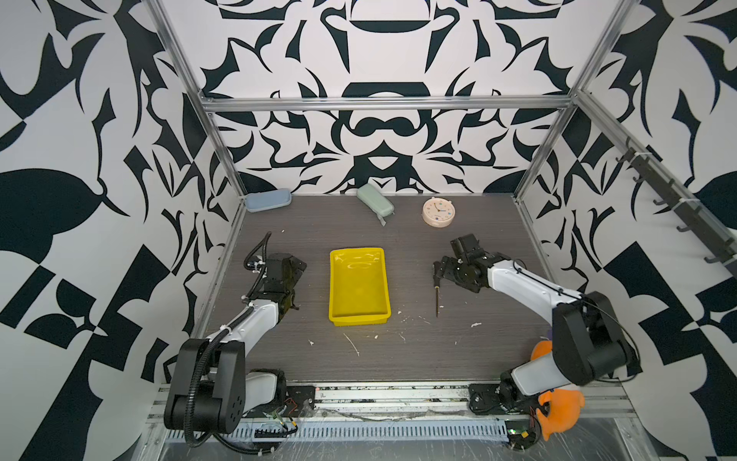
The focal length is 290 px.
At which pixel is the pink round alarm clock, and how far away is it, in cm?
(438, 212), 114.2 cm
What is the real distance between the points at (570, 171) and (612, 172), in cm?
17.1
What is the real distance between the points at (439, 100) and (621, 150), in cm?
52.1
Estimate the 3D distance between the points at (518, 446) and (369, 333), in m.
0.447
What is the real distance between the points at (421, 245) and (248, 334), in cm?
73.4
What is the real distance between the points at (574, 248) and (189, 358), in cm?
125.4
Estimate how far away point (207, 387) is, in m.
0.435
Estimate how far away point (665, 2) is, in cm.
67.5
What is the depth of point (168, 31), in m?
0.784
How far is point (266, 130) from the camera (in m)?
1.049
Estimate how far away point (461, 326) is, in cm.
88.4
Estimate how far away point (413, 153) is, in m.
1.133
